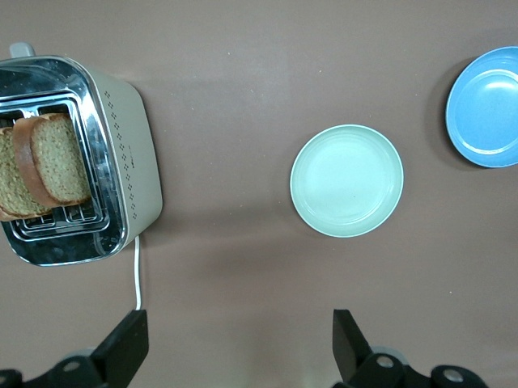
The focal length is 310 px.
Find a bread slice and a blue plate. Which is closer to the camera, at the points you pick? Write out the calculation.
Bread slice: at (49, 161), depth ≈ 34.1 cm
Blue plate: at (482, 100), depth ≈ 53.5 cm
Comparison: 34.1 < 53.5
Answer: bread slice
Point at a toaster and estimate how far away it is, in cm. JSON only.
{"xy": [91, 230], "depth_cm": 38.5}
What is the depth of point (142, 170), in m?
0.466
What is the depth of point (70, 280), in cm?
58.8
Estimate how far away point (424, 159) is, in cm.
56.2
